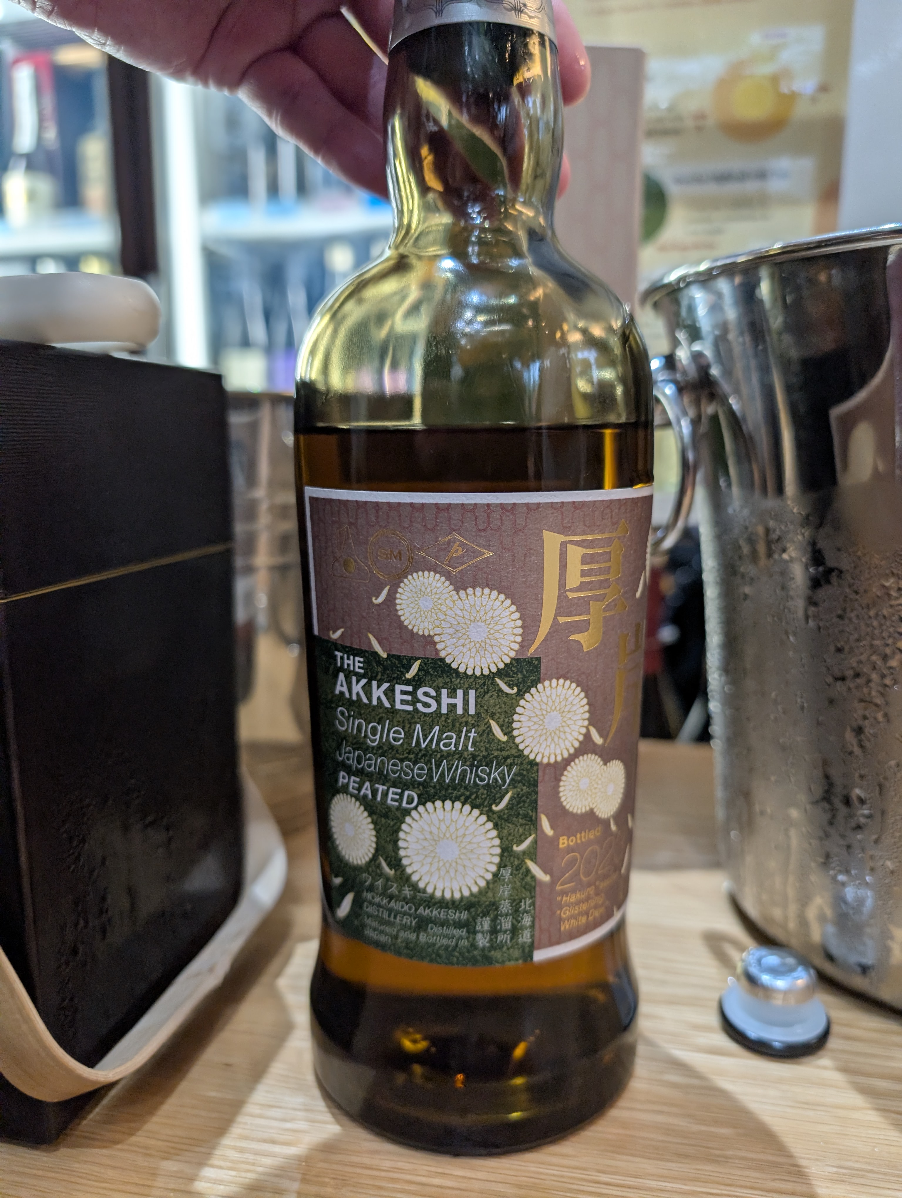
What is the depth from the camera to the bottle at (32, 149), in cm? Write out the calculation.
Opposite edges: (32, 51), (32, 221)
True size across the line of sight: about 29.4 cm
Size in the image = 221 - 51 = 170 px
Focal length: about 830 px
Distance from the camera = focal length * true size / size in the image = 830 * 29.4 / 170 = 143.5 cm
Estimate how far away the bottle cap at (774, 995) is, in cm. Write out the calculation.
Opposite edges: (774, 946), (774, 1056)
True size across the line of sight: about 2.9 cm
Size in the image = 1056 - 946 = 110 px
Distance from the camera = focal length * true size / size in the image = 830 * 2.9 / 110 = 21.9 cm
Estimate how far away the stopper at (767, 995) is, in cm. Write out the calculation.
Opposite edges: (774, 946), (774, 1057)
True size across the line of sight: about 2.9 cm
Size in the image = 1057 - 946 = 111 px
Distance from the camera = focal length * true size / size in the image = 830 * 2.9 / 111 = 21.7 cm
